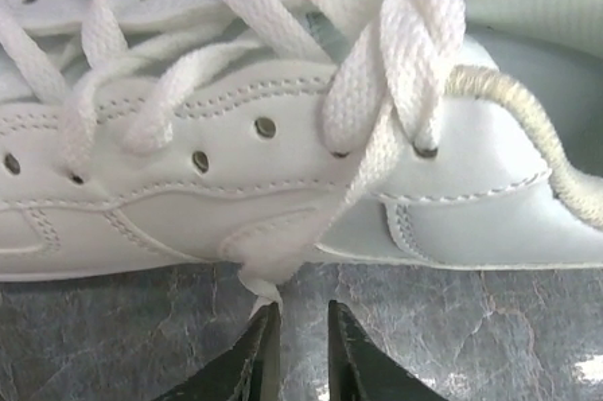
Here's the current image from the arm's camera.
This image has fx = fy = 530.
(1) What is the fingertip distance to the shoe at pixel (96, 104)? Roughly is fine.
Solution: About 8 centimetres.
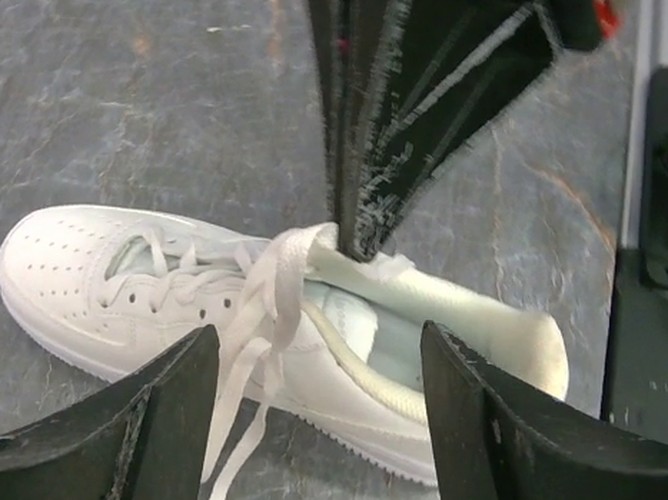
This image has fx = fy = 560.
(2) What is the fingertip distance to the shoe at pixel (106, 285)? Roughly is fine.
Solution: About 14 centimetres.
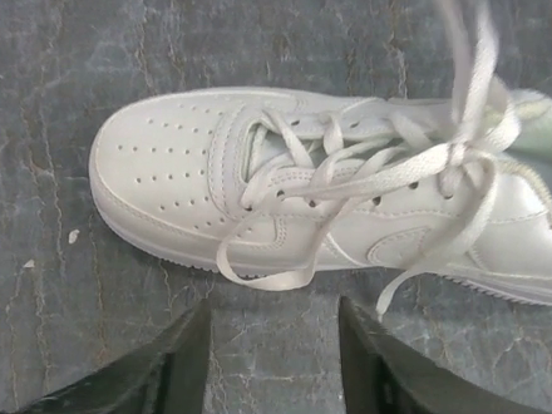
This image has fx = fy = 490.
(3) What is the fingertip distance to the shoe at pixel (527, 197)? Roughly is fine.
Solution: About 9 centimetres.
